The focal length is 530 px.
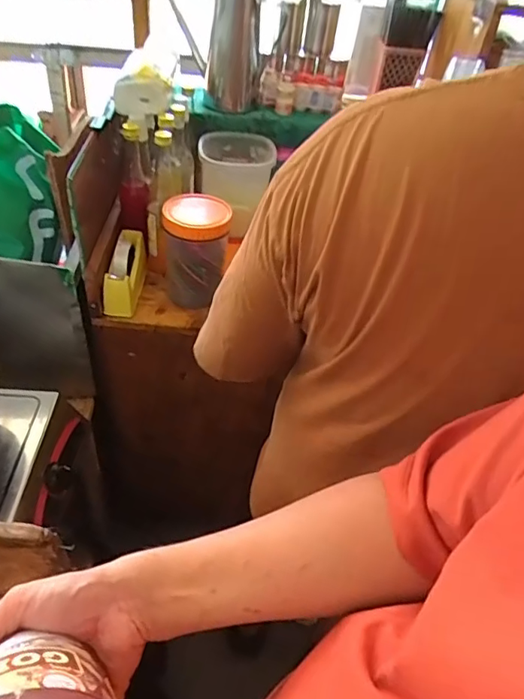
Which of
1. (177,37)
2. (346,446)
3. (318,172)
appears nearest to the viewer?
(318,172)

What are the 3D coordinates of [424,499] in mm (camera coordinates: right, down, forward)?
(109, 102, 362)

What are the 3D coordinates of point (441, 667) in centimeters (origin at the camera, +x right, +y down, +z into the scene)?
(7.8, 13.9, 23.2)

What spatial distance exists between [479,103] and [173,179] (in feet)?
2.385

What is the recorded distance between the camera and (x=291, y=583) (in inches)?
14.78

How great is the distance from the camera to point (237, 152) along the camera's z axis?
1.232 metres

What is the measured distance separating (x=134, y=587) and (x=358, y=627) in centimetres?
15.4

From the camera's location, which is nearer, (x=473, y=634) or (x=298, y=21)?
(x=473, y=634)

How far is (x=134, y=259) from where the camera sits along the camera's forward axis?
1.025 metres

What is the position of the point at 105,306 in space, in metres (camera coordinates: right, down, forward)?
(-0.293, -0.080, 0.974)

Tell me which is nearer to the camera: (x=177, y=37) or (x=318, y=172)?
(x=318, y=172)

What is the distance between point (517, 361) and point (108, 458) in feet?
3.325

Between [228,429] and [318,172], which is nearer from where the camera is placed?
[318,172]

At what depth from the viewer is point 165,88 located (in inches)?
41.34

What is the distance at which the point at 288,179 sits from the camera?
0.488 meters

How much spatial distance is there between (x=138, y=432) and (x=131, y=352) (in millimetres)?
244

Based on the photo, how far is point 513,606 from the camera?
0.221 m

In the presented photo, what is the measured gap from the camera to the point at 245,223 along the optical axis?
1237 mm

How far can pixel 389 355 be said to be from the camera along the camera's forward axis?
1.443 ft

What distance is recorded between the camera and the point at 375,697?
0.280m

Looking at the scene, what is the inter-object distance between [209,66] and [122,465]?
3.123 feet

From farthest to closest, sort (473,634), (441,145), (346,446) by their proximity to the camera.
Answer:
(346,446), (441,145), (473,634)

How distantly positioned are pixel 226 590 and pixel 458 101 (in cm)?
39.2
